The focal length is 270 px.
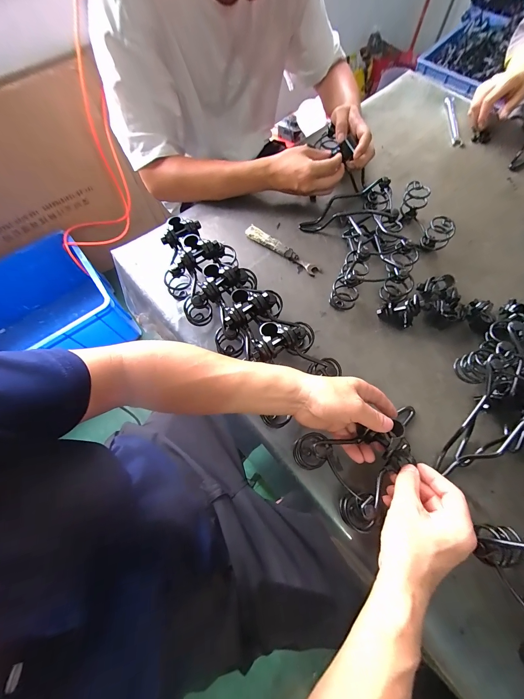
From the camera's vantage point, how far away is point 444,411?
1.291 ft

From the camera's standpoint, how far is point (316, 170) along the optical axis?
1.628 feet

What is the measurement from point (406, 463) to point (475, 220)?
520mm

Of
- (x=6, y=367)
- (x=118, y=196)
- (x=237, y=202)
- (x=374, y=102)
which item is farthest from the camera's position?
(x=118, y=196)

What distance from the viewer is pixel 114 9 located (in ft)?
1.494

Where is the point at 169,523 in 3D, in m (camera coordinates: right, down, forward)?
(-0.127, 0.240, 0.372)

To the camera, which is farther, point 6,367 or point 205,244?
point 205,244

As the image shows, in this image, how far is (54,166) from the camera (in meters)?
1.080

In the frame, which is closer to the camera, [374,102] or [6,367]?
[6,367]

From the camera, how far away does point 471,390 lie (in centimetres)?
39.4

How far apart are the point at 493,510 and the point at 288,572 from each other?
30.2 centimetres

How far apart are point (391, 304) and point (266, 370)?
0.845 ft

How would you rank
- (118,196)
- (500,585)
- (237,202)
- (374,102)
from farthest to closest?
(118,196) > (374,102) > (237,202) > (500,585)

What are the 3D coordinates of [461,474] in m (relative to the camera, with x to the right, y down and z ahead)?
(0.274, 0.172, 0.364)

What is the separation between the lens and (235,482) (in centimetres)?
48.7

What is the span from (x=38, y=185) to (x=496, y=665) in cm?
169.9

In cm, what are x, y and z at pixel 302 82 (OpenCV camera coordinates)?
(11.1, -71.7, 75.9)

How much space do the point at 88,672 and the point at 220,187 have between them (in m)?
0.673

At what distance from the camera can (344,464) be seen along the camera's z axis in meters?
0.377

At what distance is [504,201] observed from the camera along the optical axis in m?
0.563

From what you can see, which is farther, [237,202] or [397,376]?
[237,202]

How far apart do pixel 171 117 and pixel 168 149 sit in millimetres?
75

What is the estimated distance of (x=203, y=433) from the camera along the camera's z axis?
0.513 metres
